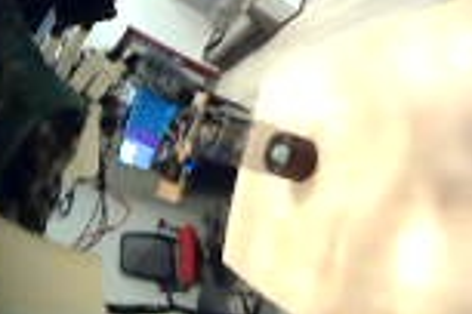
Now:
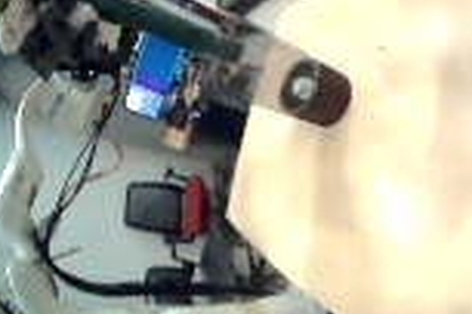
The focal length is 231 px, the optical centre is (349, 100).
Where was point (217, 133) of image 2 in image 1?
[211, 183]
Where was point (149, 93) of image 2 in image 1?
[141, 148]
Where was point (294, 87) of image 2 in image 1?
[274, 153]
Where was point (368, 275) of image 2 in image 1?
[338, 294]
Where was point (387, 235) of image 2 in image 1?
[348, 262]
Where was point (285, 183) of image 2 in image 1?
[272, 228]
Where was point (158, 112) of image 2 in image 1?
[150, 165]
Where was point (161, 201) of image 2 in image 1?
[155, 251]
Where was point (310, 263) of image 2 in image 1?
[295, 290]
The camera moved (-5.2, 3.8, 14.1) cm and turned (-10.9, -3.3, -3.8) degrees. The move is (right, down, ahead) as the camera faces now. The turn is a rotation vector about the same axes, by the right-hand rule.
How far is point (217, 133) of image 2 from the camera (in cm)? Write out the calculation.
In image 1: (211, 183)
Lens distortion: too large to triangulate
Depth: about 228.3 cm
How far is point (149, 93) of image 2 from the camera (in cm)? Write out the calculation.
In image 1: (141, 148)
Lens distortion: too large to triangulate
Depth: about 152.0 cm
